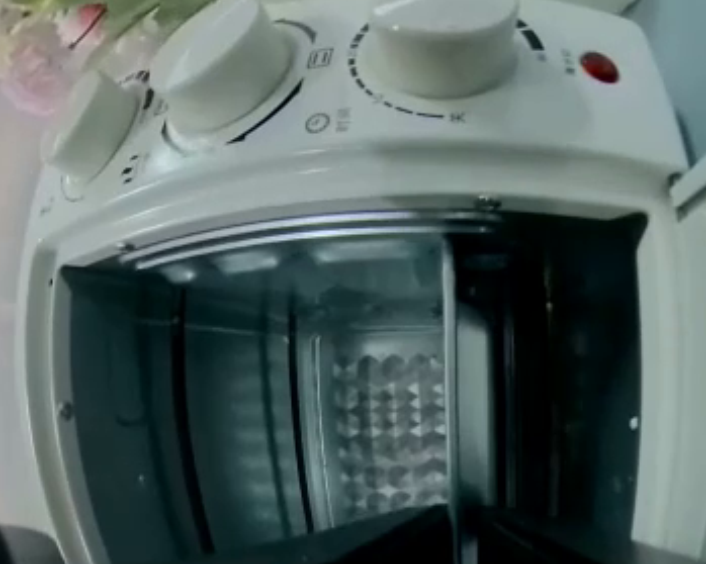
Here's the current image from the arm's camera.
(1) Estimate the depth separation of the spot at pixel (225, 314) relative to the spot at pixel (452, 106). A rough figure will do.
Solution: 13 centimetres
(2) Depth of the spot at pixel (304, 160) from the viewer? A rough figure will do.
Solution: 8 centimetres
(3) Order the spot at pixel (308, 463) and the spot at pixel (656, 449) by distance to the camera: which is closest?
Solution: The spot at pixel (656, 449)
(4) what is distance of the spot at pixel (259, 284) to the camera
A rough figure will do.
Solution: 17 centimetres
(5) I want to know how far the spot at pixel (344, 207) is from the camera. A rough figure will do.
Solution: 9 centimetres
